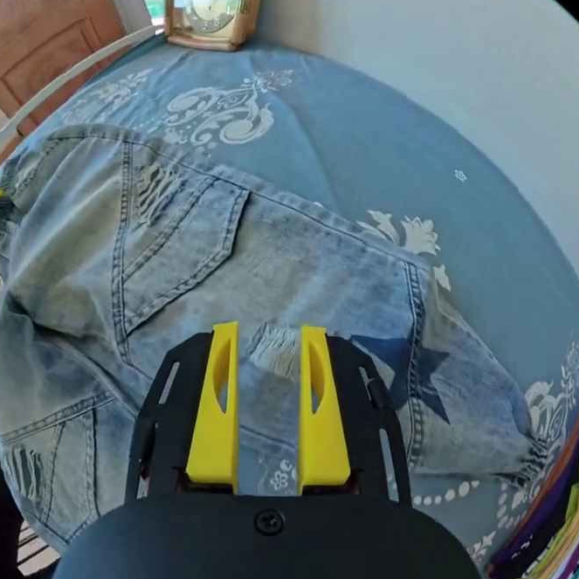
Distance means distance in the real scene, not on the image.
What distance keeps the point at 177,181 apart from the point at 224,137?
0.087m

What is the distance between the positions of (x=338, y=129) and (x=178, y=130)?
0.693 ft

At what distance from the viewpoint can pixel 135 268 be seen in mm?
211

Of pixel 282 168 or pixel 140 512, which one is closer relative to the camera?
pixel 140 512

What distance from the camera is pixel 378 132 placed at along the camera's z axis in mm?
294

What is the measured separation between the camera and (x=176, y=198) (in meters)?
0.238

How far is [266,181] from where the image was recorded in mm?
244

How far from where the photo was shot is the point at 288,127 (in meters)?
0.286

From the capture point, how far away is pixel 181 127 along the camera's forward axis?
0.951 feet

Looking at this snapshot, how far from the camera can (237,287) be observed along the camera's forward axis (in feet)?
0.667

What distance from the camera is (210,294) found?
0.658 feet

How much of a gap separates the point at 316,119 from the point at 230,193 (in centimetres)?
17.5

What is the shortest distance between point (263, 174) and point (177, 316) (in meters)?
0.173

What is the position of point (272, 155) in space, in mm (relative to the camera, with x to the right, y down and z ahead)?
(-16, -154, 265)

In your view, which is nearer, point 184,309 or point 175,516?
point 175,516

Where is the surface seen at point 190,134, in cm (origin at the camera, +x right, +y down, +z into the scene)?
(-12.3, -21.3, 28.2)

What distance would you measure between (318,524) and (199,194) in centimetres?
27.1

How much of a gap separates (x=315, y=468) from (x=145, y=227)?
25.9cm

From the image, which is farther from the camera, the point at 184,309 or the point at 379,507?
the point at 184,309

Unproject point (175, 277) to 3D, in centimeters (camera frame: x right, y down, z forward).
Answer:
(-10.1, -1.4, 20.6)

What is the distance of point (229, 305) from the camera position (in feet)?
0.645
